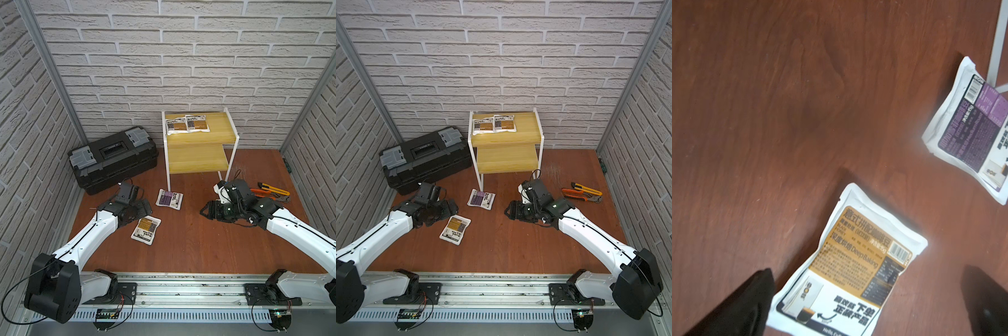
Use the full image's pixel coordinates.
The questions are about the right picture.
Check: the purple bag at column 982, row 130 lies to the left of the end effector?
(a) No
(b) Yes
a
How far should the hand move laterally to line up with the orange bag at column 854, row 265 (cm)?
Left 1.3cm
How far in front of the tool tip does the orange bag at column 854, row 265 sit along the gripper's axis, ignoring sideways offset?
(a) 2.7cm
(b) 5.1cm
b
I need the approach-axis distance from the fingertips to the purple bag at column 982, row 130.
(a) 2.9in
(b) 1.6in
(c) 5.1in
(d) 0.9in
c
